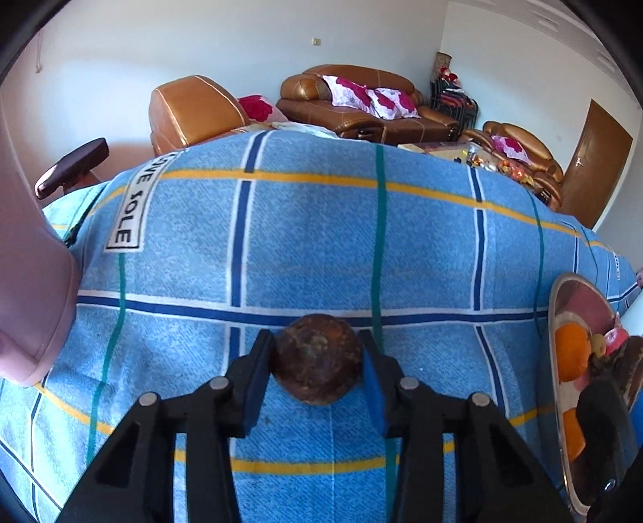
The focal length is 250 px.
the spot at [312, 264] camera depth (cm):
13.5
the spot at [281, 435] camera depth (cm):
9.7
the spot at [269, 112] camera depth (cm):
138.0
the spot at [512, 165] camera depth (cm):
135.6
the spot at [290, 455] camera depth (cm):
9.1
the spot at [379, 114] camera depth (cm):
186.0
